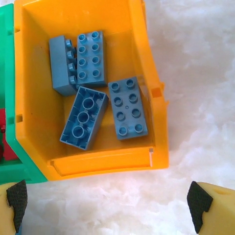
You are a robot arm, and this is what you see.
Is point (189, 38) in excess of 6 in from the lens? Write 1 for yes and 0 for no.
1
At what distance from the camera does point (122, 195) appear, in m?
about 0.207 m
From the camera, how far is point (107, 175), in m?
about 0.214 m
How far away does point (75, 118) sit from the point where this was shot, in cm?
about 21.0 cm
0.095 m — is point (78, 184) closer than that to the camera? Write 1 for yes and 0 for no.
0
